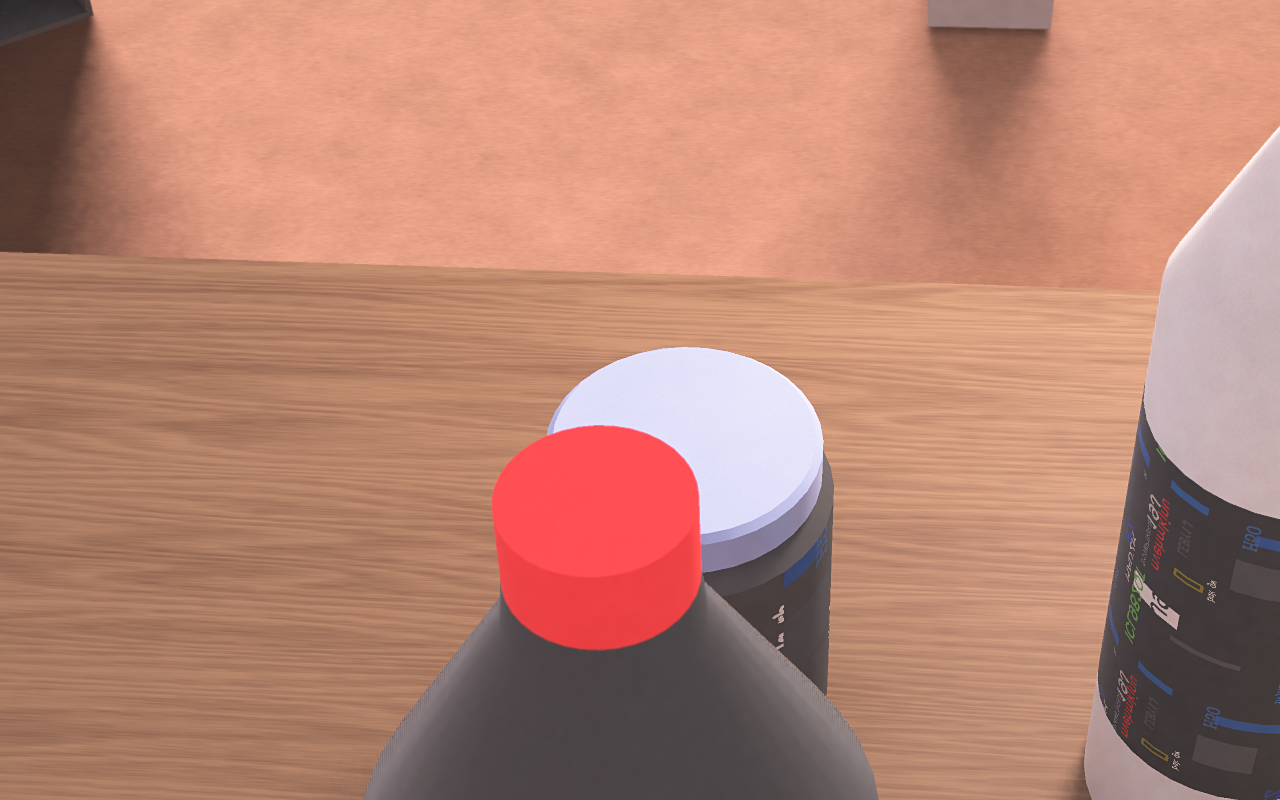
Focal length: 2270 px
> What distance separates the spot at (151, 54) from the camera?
92.0 inches
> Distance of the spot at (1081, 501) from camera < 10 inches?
no
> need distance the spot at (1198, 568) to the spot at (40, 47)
78.4 inches
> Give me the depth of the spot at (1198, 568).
22.0 inches
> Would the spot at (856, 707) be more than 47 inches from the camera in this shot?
no
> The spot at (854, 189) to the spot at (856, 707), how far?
58.5 inches
